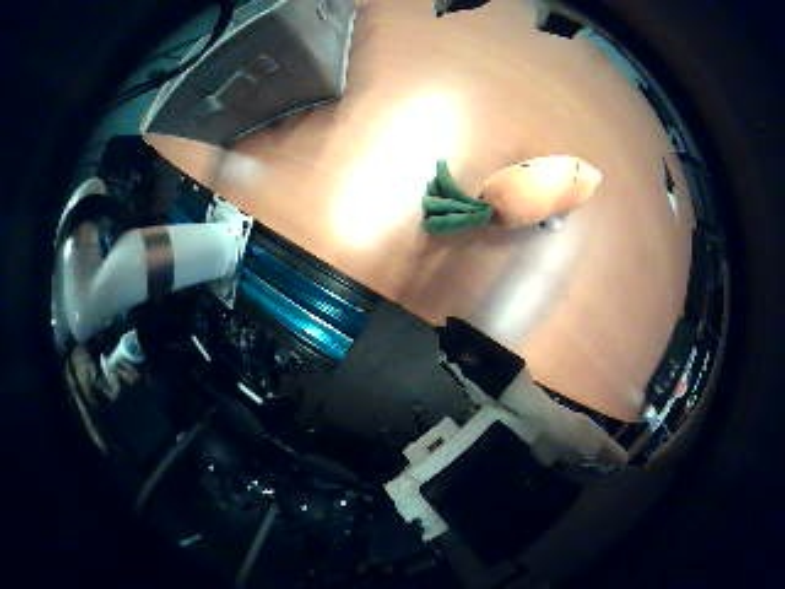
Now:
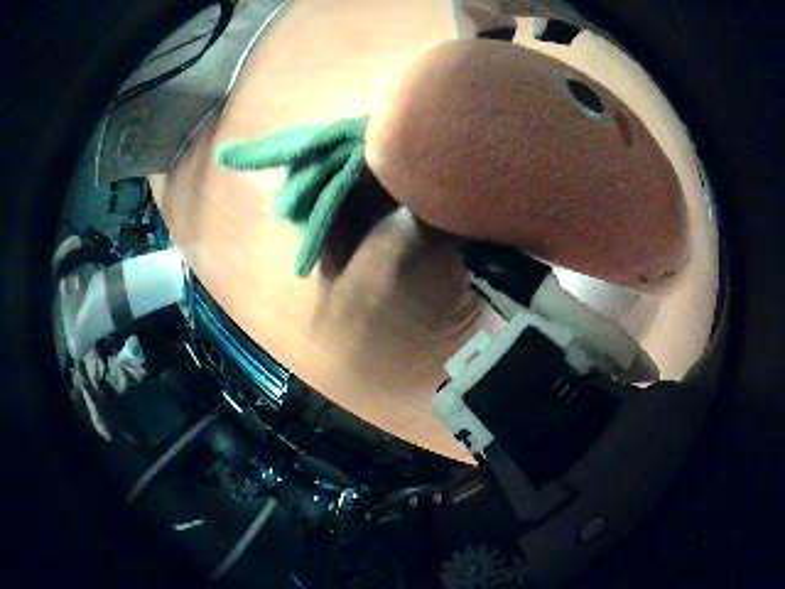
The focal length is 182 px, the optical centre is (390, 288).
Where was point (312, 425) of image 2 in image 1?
[303, 427]
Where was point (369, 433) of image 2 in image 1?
[365, 427]
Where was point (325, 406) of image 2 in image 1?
[322, 401]
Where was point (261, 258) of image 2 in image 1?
[395, 221]
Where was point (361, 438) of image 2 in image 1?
[357, 433]
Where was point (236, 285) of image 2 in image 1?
[361, 240]
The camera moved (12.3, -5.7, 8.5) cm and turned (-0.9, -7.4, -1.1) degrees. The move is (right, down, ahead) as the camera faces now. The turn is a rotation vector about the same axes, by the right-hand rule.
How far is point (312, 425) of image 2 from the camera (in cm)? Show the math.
Match in image 1: (303, 427)
Lens distortion: too large to triangulate
Depth by eye ≈ 155.5 cm
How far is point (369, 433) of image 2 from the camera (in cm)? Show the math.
Match in image 1: (365, 427)
Lens distortion: too large to triangulate
Depth by eye ≈ 136.9 cm
